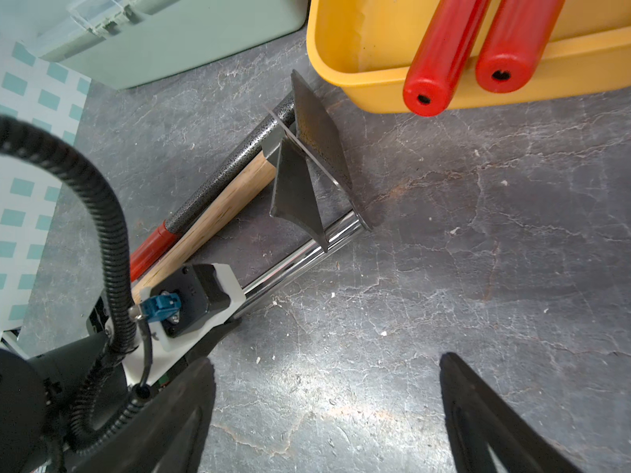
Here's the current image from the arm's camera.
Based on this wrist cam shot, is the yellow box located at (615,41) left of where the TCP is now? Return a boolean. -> false
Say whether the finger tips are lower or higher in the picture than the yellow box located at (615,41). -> lower
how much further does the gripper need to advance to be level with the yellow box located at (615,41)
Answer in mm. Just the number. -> 89
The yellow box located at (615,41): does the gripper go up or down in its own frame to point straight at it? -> up
